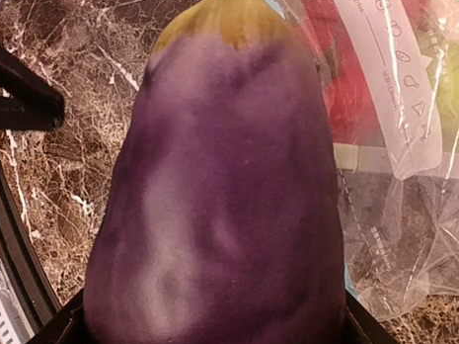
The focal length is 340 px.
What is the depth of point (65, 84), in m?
0.33
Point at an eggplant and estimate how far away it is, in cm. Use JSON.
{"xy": [216, 272], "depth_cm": 5.6}
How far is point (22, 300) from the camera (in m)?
0.29
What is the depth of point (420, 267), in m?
0.18
